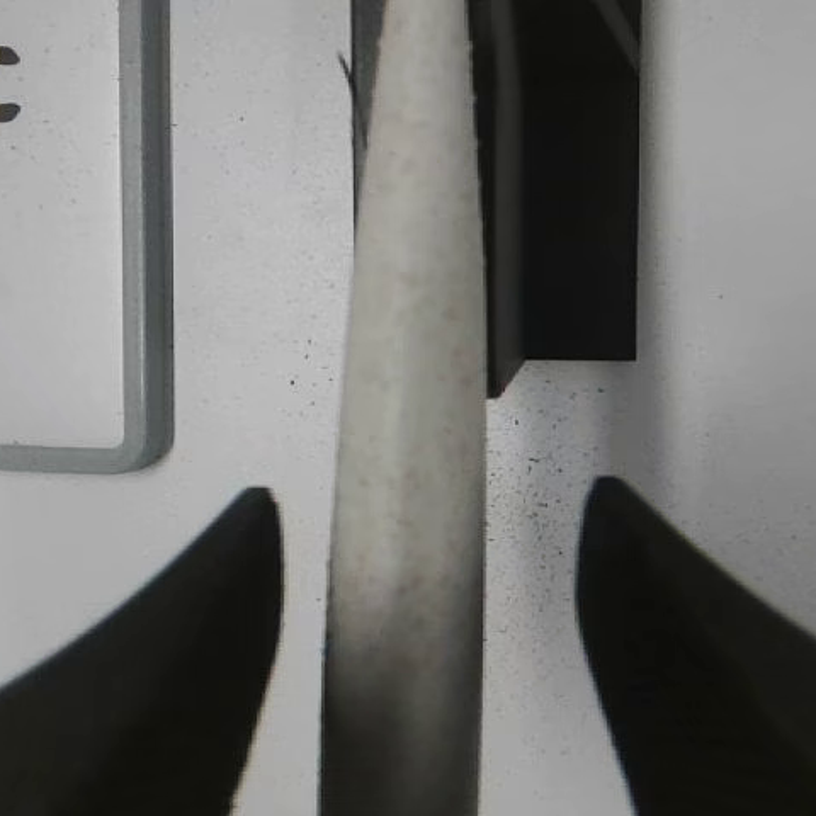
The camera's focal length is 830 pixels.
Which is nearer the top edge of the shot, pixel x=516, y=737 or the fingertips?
The fingertips
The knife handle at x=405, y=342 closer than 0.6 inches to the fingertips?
No
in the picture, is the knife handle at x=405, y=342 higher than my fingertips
Yes
